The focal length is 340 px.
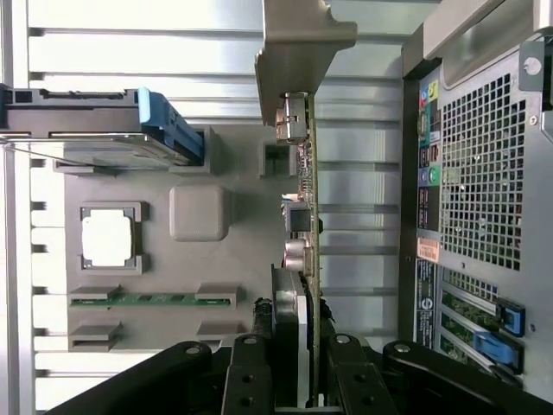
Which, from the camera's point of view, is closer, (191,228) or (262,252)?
(191,228)

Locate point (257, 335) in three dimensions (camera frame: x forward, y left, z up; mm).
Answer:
(111, 6, -41)

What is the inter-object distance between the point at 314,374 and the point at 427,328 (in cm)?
23.9

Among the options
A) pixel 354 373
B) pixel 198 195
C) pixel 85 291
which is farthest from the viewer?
pixel 85 291

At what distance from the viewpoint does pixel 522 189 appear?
17.8 centimetres

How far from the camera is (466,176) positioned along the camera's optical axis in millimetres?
231

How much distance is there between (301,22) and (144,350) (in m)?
0.316

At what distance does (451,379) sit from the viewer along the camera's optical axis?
86 mm

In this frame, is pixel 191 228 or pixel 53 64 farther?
pixel 53 64

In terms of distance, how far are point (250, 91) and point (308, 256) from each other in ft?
0.751

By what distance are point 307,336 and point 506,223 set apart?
0.146 meters

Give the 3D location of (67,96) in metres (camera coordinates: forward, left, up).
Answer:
(0.160, 0.099, 0.055)

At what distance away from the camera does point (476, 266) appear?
0.217 metres

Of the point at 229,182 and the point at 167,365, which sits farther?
the point at 229,182

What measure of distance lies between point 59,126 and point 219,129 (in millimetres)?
162

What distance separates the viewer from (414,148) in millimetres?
301

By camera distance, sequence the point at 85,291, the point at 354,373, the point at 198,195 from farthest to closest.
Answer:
the point at 85,291, the point at 198,195, the point at 354,373

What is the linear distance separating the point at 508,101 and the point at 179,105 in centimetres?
25.6

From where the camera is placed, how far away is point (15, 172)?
1.028ft

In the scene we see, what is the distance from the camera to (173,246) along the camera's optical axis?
0.311m

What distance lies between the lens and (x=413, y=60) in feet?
0.921

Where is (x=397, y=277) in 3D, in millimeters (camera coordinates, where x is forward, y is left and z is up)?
(321, -115, -62)

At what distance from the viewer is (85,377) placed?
1.056 feet
